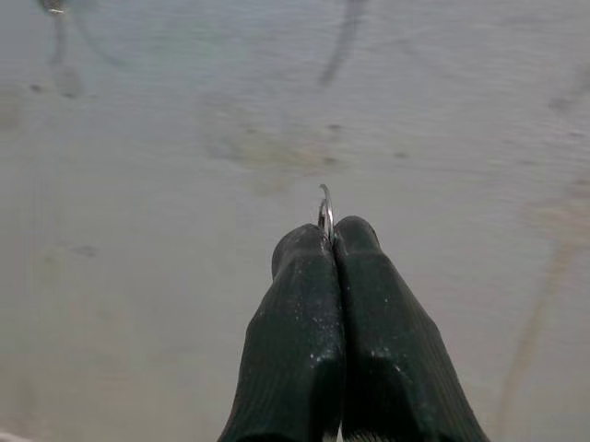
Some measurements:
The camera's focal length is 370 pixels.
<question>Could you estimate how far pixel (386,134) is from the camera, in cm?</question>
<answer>around 22.8 cm</answer>
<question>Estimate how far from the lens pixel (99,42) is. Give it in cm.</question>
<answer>around 25.4 cm</answer>
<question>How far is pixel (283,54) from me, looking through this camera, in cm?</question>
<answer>around 22.2 cm</answer>
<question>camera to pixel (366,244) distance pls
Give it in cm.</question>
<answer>around 8.2 cm</answer>
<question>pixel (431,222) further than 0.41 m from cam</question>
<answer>no</answer>
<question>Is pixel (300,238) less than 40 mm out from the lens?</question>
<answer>no</answer>
